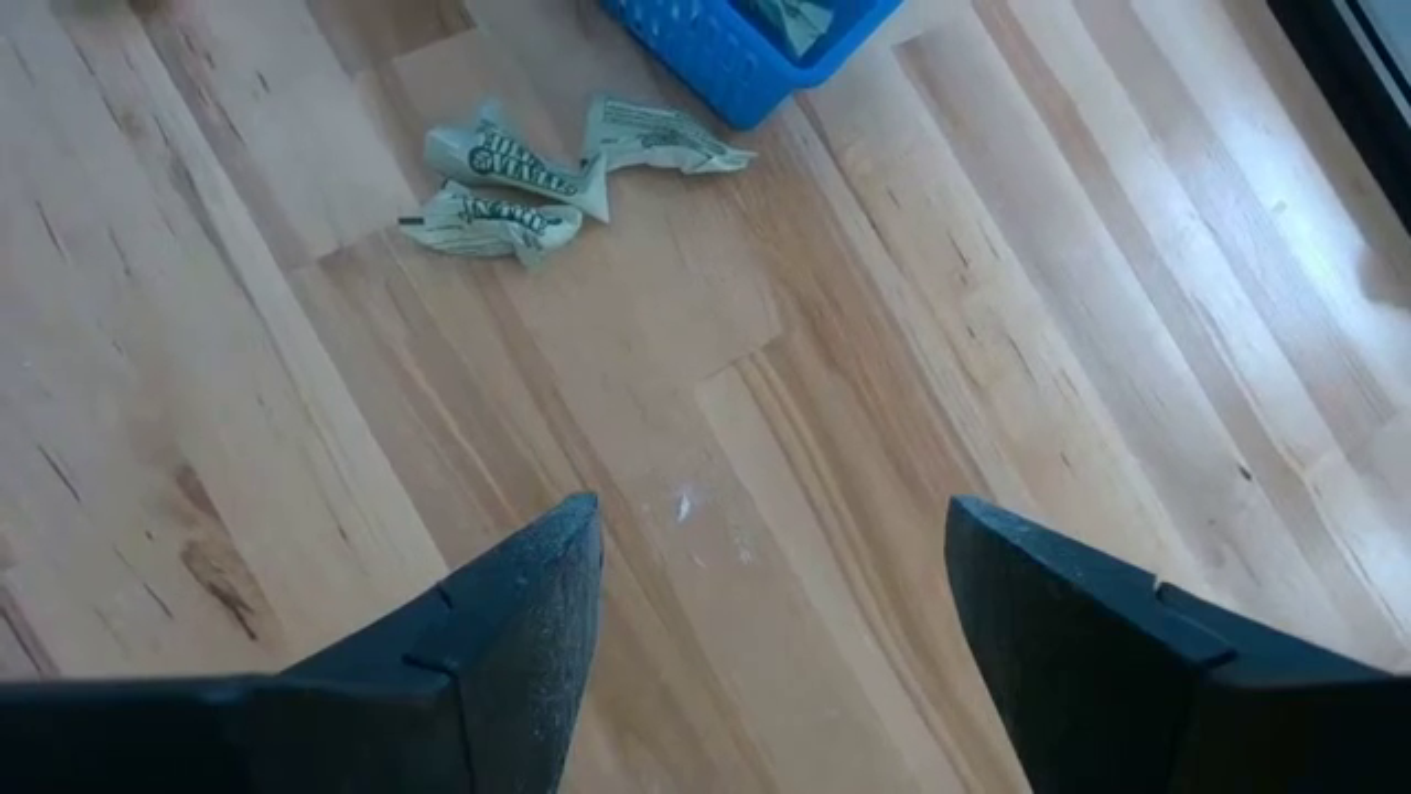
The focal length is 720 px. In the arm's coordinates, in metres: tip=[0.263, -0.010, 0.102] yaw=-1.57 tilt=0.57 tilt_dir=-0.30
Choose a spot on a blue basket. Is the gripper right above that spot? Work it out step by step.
Blue basket: at (697, 34)
Where the gripper would land: (682, 525)
Offset right in the image ≈ -0.001 m
Offset up in the image ≈ 0.149 m
Image right, in the arm's axes = (cos(yaw), sin(yaw)) = (cos(-1.57), sin(-1.57)) = (0.001, -1.000)
Image up, in the arm's axes = (-sin(yaw), cos(yaw)) = (1.000, 0.001)
Move = offset right × image right + offset up × image up = -0.001 × (0.001, -1.000) + 0.149 × (1.000, 0.001) = (0.149, 0.001) m
New position = tip + move = (0.263, -0.010) + (0.149, 0.001) = (0.412, -0.009) m
Distance to move = √(0.149² + 0.001²) = 0.149 m
Lined up (within 0.02 m)? 0.149 ≥ 0.02, so no
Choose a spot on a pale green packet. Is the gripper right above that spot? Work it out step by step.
Pale green packet: at (633, 135)
Where the gripper would land: (682, 525)
Offset right in the image ≈ -0.019 m
Offset up in the image ≈ 0.124 m
Image right, in the arm's axes = (cos(yaw), sin(yaw)) = (cos(-1.57), sin(-1.57)) = (0.001, -1.000)
Image up, in the arm's axes = (-sin(yaw), cos(yaw)) = (1.000, 0.001)
Move = offset right × image right + offset up × image up = -0.019 × (0.001, -1.000) + 0.124 × (1.000, 0.001) = (0.124, 0.019) m
New position = tip + move = (0.263, -0.010) + (0.124, 0.019) = (0.387, 0.009) m
Distance to move = √(0.124² + 0.019²) = 0.125 m
Lined up (within 0.02 m)? 0.125 ≥ 0.02, so no
